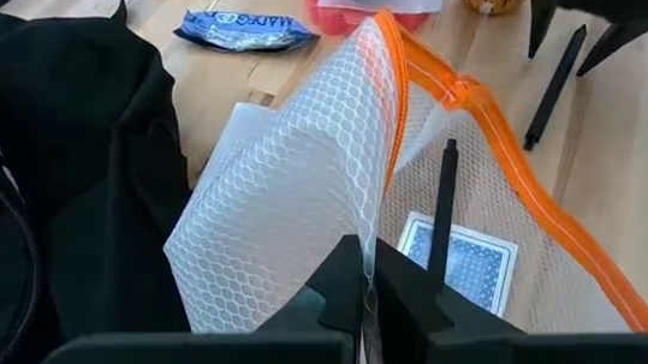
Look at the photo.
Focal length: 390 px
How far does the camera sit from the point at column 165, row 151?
Around 253 mm
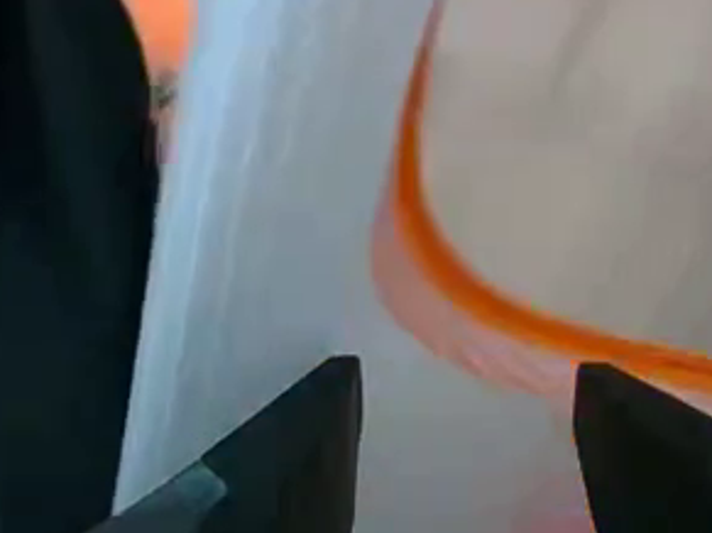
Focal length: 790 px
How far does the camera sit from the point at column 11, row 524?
Around 149 mm
